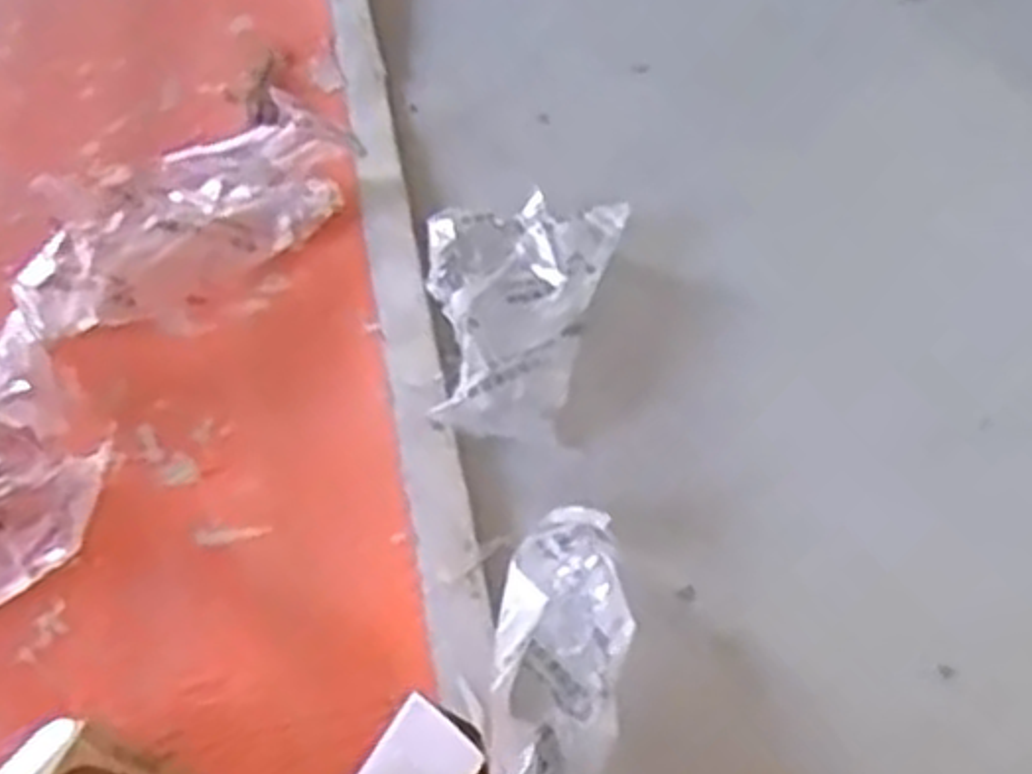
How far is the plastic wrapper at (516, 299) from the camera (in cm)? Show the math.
Opposite edges: (536, 189), (536, 436)
Actual size ≈ 16.0 cm
Apparent size = 436 − 189 = 247 px
Focal length ≈ 1340 px
Distance from the camera = focal length × actual size ÷ apparent size = 1340 × 16.0 ÷ 247 = 86.8 cm
